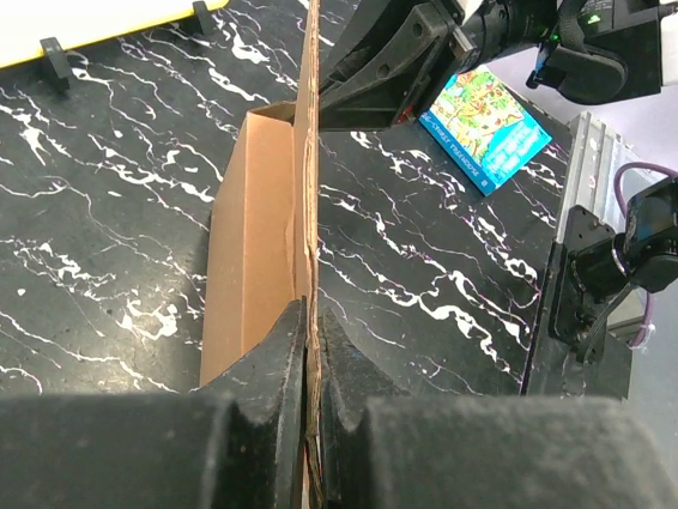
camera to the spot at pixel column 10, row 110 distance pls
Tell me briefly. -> 36.4cm, roughly.
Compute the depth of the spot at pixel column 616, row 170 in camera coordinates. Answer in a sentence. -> I'd estimate 67.9cm.
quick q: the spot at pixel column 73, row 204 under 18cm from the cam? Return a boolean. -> false
